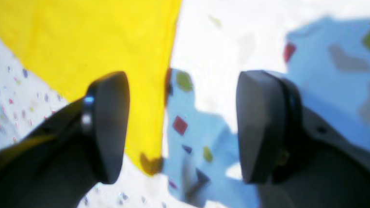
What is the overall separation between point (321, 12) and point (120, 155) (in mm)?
95

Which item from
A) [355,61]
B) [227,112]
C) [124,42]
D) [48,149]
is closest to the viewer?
[48,149]

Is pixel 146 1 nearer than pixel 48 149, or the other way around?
pixel 48 149

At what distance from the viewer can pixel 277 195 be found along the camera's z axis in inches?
4.75

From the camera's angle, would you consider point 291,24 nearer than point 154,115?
Yes

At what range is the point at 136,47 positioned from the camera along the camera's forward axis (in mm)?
166

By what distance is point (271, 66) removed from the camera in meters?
0.116

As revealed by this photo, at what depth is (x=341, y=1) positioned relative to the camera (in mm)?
94

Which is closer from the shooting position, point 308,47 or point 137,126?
point 308,47

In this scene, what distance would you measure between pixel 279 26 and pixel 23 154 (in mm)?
102

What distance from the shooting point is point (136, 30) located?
16.4cm

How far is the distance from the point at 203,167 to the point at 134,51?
0.084m

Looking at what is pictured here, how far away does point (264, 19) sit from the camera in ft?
0.372

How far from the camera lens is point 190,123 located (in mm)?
149

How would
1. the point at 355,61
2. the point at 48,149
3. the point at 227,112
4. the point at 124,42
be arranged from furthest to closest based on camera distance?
1. the point at 124,42
2. the point at 227,112
3. the point at 355,61
4. the point at 48,149

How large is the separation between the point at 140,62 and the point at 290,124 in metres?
0.112

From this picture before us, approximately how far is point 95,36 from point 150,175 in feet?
0.349

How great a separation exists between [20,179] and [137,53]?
0.379 ft

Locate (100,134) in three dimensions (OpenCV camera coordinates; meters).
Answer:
(-0.028, 0.010, 0.087)

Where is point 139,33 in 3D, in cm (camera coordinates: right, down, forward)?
(-2.8, -4.3, 16.2)

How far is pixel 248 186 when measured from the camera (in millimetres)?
131

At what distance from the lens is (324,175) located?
0.069m

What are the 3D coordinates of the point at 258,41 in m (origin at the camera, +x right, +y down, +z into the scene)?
(0.033, -0.028, 0.117)
